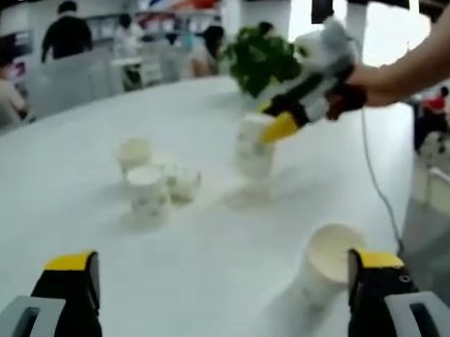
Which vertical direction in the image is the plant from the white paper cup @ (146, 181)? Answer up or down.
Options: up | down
up
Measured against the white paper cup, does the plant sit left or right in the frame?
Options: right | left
right
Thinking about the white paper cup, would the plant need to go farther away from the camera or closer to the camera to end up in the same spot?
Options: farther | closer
closer
